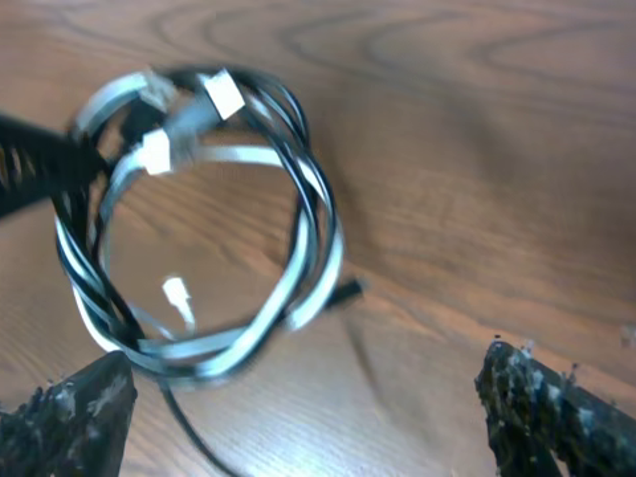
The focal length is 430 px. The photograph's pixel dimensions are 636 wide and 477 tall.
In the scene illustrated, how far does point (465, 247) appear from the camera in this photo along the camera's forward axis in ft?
1.084

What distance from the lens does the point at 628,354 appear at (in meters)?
0.279

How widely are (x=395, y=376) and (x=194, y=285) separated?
19.5 centimetres

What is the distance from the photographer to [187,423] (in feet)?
1.157

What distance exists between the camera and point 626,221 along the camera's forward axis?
304mm

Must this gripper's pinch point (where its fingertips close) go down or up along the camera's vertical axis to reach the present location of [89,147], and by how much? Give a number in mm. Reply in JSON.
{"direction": "up", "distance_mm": 71}

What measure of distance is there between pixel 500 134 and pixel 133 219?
1.168ft

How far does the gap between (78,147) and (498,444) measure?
17.0 cm

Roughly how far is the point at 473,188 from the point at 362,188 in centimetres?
8.9

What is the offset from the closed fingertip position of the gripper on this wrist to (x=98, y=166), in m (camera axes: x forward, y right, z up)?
(0.076, -0.085, 0.064)

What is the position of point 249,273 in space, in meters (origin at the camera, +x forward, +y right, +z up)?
(0.378, -0.060, -0.031)

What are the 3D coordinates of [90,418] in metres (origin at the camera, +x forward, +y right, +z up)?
(0.085, -0.046, -0.036)

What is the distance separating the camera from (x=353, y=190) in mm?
374

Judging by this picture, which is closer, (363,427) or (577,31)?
(363,427)

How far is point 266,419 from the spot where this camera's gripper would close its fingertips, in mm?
264

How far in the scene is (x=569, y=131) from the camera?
1.097 ft

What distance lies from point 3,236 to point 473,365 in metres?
0.529

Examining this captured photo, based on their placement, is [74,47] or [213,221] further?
[74,47]

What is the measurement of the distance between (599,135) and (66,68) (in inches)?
24.23

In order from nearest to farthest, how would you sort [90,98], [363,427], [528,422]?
[528,422], [363,427], [90,98]

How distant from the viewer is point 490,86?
0.365 meters

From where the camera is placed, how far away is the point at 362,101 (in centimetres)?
39.9

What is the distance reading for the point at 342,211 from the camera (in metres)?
0.370

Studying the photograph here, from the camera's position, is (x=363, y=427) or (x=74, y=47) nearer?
(x=363, y=427)

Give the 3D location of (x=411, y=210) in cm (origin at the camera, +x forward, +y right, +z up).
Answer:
(35.3, 7.5, 2.3)

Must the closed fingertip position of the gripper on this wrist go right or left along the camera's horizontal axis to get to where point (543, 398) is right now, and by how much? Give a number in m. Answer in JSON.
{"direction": "right", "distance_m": 0.044}

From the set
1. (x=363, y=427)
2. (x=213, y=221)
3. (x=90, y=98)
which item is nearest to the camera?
(x=363, y=427)
